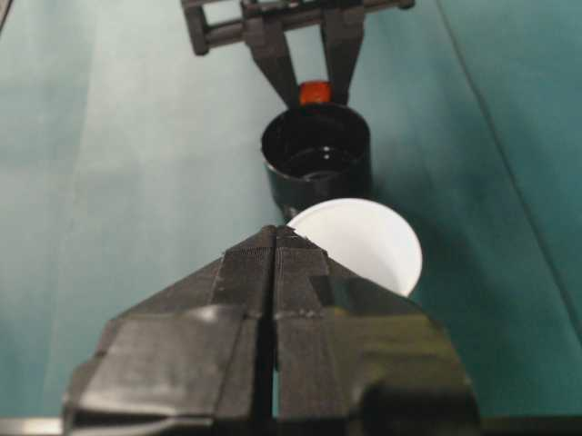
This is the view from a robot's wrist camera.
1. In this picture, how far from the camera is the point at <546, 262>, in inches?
Around 14.3 inches.
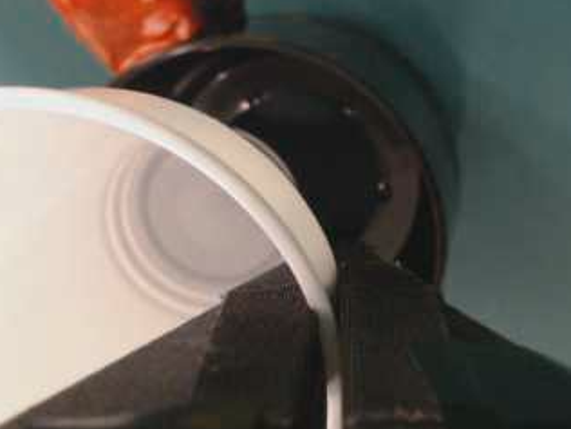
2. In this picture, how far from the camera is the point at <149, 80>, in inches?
Around 7.8 inches.
